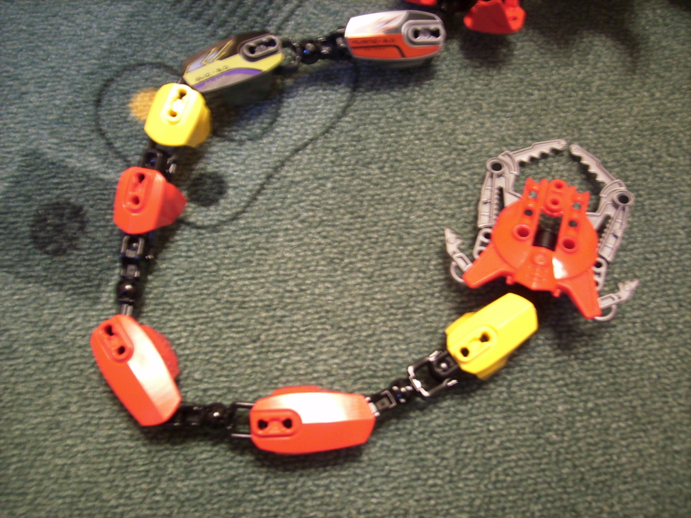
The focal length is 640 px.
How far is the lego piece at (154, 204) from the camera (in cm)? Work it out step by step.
Edges: (114, 201), (186, 201)
True size ≈ 2.9 cm
Size in pixels = 186 - 114 = 72 px
Depth = focal length × true size / size in pixels = 640 × 2.9 / 72 = 25.8 cm
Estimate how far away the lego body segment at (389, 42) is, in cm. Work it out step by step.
Edges: (344, 37), (445, 37)
True size ≈ 4.6 cm
Size in pixels = 445 - 344 = 101 px
Depth = focal length × true size / size in pixels = 640 × 4.6 / 101 = 29.1 cm
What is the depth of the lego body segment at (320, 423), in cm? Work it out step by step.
Edges: (249, 419), (375, 419)
True size ≈ 4.8 cm
Size in pixels = 375 - 249 = 126 px
Depth = focal length × true size / size in pixels = 640 × 4.8 / 126 = 24.4 cm
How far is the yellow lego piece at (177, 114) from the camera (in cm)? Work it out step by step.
Edges: (144, 128), (211, 128)
True size ≈ 2.7 cm
Size in pixels = 211 - 144 = 67 px
Depth = focal length × true size / size in pixels = 640 × 2.7 / 67 = 25.8 cm
